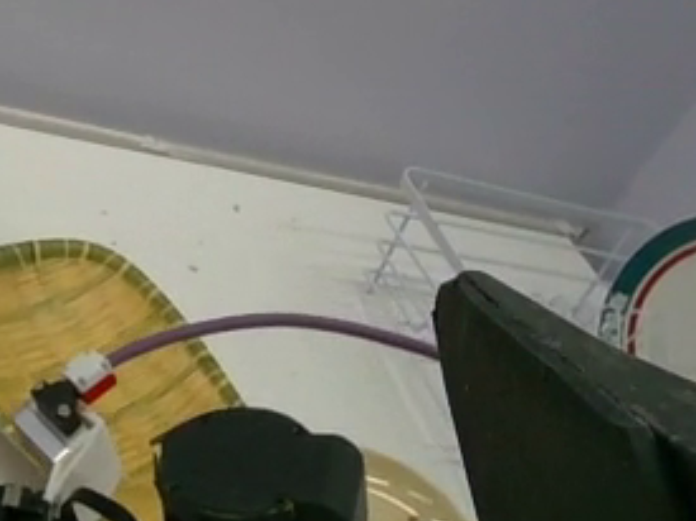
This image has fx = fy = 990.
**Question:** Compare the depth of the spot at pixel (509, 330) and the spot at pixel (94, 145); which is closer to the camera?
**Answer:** The spot at pixel (509, 330).

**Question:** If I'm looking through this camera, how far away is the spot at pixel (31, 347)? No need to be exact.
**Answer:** 583 millimeters.

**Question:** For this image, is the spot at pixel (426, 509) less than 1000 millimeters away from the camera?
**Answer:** Yes.

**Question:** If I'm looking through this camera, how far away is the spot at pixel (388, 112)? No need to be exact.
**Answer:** 950 millimeters.

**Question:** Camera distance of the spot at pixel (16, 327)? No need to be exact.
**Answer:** 585 millimeters.

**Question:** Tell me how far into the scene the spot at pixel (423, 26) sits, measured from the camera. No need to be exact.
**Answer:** 893 millimeters.

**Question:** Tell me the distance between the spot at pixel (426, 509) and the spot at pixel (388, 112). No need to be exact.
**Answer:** 418 millimeters.

